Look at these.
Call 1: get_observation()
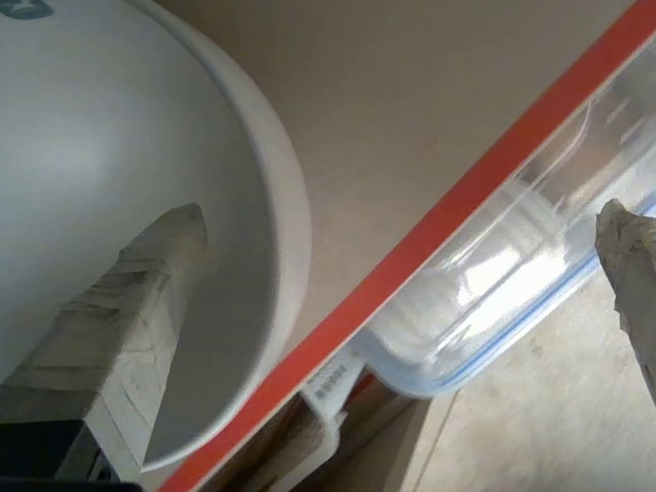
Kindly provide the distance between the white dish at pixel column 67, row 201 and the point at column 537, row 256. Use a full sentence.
The actual distance between the white dish at pixel column 67, row 201 and the point at column 537, row 256 is close to 276 mm.
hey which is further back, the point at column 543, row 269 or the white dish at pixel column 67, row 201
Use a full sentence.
Between the point at column 543, row 269 and the white dish at pixel column 67, row 201, the more distant from the lens is the point at column 543, row 269.
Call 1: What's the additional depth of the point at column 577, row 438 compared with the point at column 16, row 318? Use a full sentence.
From the viewpoint, the point at column 577, row 438 is farther than the point at column 16, row 318 by approximately 473 mm.
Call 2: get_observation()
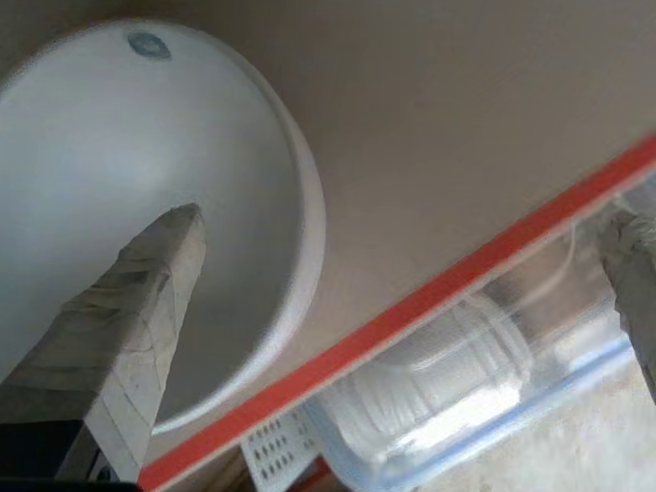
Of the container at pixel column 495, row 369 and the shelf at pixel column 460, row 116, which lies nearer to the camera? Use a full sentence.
Of the container at pixel column 495, row 369 and the shelf at pixel column 460, row 116, the camera is closer to the shelf.
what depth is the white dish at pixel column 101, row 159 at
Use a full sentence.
The camera's distance to the white dish at pixel column 101, row 159 comes out to 191 mm.
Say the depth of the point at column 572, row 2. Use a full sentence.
The camera sees the point at column 572, row 2 at a depth of 183 mm.
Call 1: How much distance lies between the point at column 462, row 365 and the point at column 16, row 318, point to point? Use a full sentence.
The point at column 462, row 365 and the point at column 16, row 318 are 281 mm apart.
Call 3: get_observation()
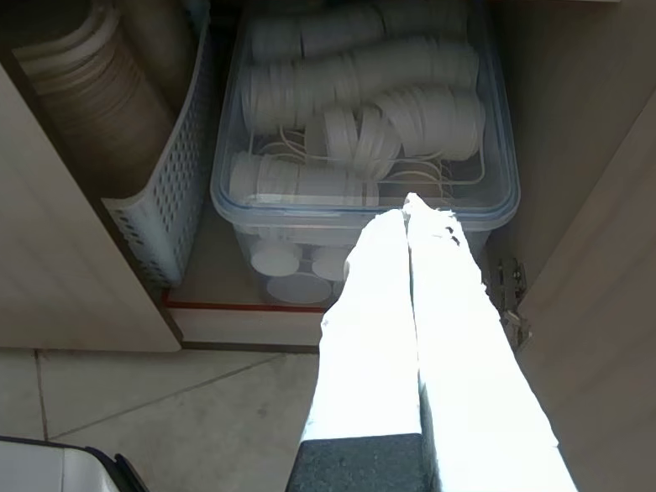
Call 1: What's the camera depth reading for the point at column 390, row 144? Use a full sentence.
The range from the camera to the point at column 390, row 144 is 164 mm.
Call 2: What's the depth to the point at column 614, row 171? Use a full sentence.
Seen from the camera, the point at column 614, row 171 lies at a depth of 173 mm.
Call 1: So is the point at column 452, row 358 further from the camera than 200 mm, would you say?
yes
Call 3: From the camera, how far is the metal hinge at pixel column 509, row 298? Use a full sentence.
The distance between the lens and the metal hinge at pixel column 509, row 298 is 609 mm.
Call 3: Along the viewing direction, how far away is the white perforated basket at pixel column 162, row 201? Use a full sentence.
The camera's distance to the white perforated basket at pixel column 162, row 201 comes out to 611 mm.
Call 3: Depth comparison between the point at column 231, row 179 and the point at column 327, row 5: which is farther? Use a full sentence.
Looking at the point at column 231, row 179 and the point at column 327, row 5, the one further back is the point at column 327, row 5.
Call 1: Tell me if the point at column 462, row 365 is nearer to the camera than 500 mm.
yes
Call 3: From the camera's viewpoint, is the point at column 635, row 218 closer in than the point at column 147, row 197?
yes
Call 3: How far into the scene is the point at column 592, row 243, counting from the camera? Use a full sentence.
In camera coordinates, the point at column 592, row 243 has a depth of 408 mm.
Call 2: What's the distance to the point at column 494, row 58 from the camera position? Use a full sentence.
The camera is separated from the point at column 494, row 58 by 190 mm.
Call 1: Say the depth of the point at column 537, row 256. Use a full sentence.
Relative to the camera, the point at column 537, row 256 sits at a depth of 341 mm.
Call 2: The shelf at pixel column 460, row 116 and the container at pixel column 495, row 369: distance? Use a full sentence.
The distance of the shelf at pixel column 460, row 116 from the container at pixel column 495, row 369 is about 230 mm.
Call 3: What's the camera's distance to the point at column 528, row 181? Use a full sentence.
The camera is separated from the point at column 528, row 181 by 557 mm.
